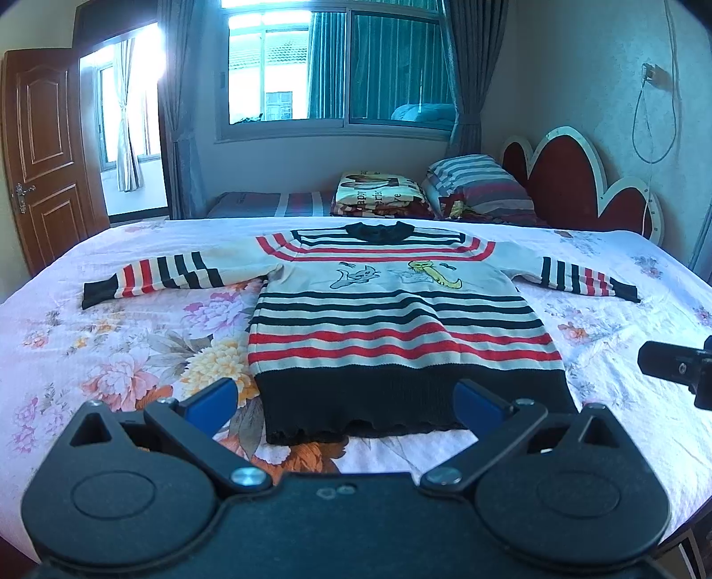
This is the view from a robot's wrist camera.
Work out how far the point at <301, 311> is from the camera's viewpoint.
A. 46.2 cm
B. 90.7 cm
A. 46.2 cm
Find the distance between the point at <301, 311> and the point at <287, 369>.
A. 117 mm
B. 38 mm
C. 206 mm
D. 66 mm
A. 117 mm
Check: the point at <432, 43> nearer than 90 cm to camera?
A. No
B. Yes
A. No
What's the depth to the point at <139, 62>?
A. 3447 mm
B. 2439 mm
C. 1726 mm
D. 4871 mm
B. 2439 mm
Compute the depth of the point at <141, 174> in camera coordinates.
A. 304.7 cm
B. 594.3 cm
A. 304.7 cm
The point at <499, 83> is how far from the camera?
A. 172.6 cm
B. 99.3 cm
A. 172.6 cm
